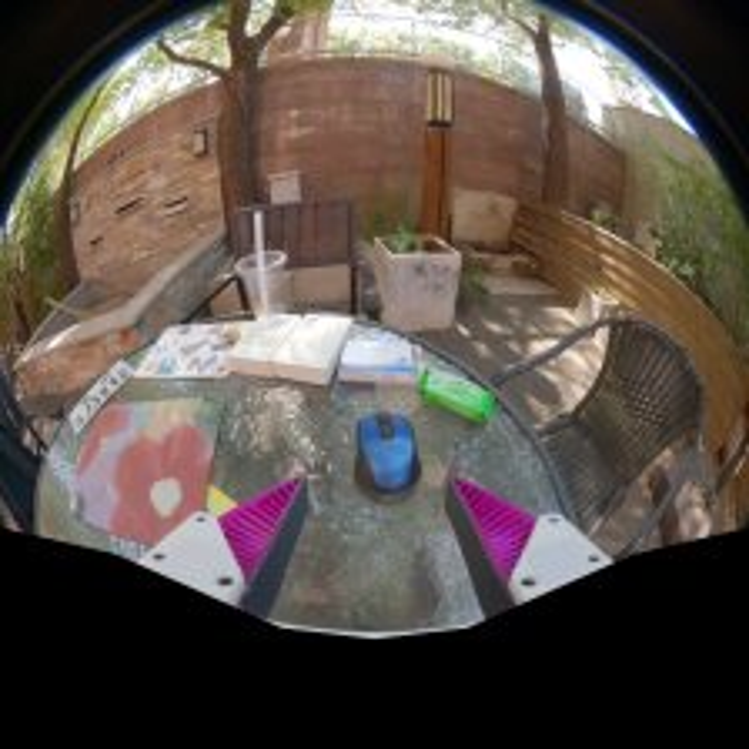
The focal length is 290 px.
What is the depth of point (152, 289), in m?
1.411
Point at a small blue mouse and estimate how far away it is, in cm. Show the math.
Pixel: (386, 446)
Endpoints: (359, 453), (416, 453)
Span in the image = 416 - 359 = 57 px
Physical span ≈ 5.2 cm
Distance = focal length * physical span / span in the image = 290 * 5.2 / 57 = 26.5 cm
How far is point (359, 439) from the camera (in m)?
0.275
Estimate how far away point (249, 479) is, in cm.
26.2
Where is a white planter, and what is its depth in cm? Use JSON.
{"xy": [419, 292], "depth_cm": 162.1}
